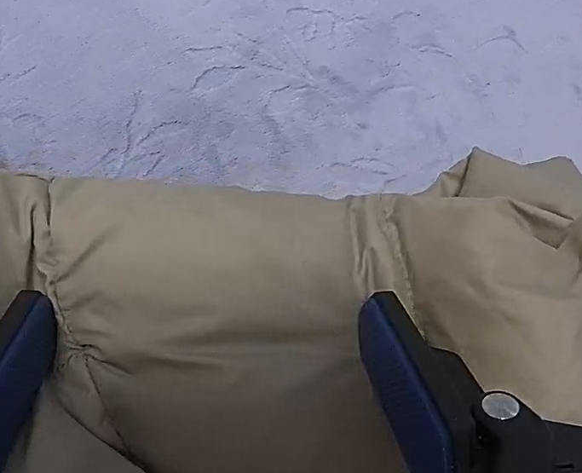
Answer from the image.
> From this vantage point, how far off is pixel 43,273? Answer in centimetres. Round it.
12
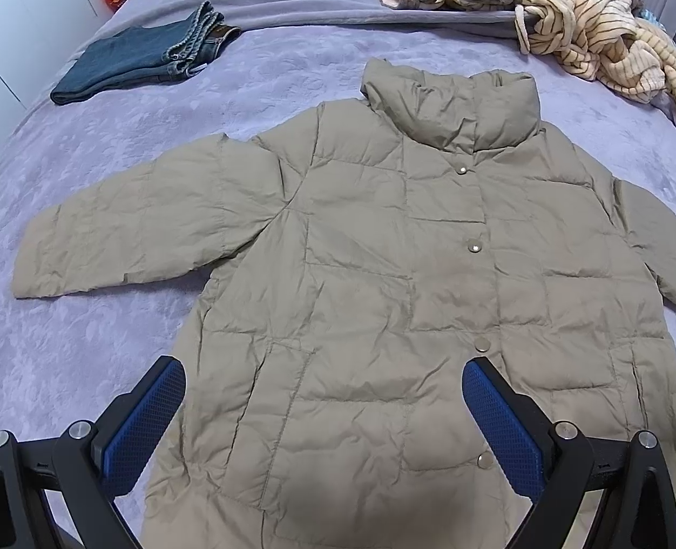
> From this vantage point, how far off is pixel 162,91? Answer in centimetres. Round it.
45
